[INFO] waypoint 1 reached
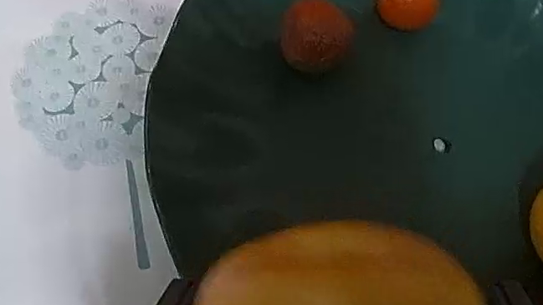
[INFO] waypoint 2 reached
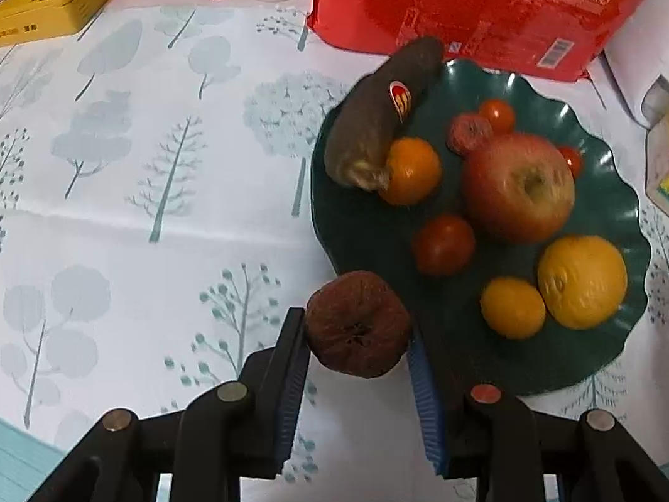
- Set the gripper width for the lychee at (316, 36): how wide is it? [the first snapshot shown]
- 3.0 centimeters
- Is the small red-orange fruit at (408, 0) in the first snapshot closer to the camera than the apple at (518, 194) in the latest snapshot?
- Nope
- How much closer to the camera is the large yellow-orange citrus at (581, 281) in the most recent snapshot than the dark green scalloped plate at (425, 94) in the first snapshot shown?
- 4.8 centimeters
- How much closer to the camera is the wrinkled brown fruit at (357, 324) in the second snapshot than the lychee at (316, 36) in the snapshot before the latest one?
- 9.6 centimeters
